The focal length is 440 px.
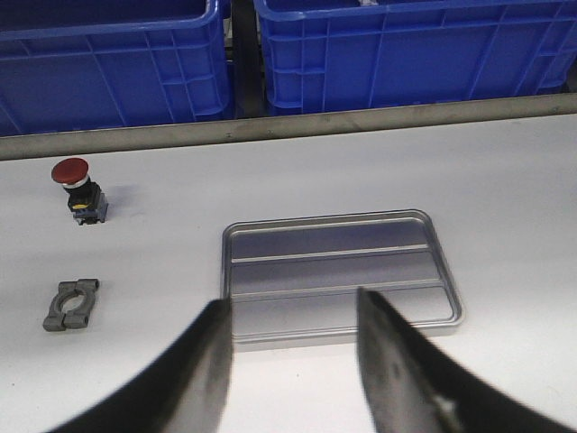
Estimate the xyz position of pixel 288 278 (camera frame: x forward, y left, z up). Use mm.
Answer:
(462, -3, -75)

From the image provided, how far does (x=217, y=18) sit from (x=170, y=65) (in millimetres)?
78

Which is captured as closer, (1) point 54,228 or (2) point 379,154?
(1) point 54,228

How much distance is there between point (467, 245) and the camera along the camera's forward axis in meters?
0.483

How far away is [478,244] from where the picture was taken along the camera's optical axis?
484 millimetres

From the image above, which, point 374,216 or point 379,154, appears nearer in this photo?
point 374,216

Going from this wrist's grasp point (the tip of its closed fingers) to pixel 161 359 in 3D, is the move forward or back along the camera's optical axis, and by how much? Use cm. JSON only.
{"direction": "back", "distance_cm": 3.4}

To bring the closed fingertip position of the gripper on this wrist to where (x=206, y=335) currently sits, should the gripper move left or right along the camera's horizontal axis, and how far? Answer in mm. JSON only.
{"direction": "left", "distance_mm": 19}

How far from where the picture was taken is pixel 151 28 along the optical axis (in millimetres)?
478

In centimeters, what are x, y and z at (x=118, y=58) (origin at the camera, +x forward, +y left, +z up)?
(50.9, 19.0, 16.8)

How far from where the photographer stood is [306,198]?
540 mm

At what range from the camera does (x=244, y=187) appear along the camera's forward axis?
0.557 meters

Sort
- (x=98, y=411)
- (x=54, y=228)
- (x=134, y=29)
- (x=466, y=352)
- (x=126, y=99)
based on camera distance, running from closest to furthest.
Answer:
1. (x=98, y=411)
2. (x=466, y=352)
3. (x=134, y=29)
4. (x=54, y=228)
5. (x=126, y=99)

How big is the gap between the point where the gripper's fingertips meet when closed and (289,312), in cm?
32.6

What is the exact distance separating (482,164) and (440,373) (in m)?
0.545

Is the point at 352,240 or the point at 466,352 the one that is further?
the point at 352,240

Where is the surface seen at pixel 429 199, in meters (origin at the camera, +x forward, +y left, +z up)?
(0.530, -0.171, 0.008)

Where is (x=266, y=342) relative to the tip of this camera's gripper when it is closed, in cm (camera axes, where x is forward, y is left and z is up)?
(29.6, 2.1, -9.4)

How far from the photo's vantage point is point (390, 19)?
49.3 cm

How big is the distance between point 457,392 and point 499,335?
395 mm

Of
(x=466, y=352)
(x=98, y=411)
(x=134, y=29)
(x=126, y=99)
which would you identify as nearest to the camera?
(x=98, y=411)

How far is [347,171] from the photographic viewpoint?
0.568 metres

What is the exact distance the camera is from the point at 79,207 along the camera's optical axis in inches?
19.59

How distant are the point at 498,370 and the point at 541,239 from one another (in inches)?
6.66

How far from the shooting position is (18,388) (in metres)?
0.399

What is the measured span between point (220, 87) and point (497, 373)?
1.437ft

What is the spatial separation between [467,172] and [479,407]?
535 mm
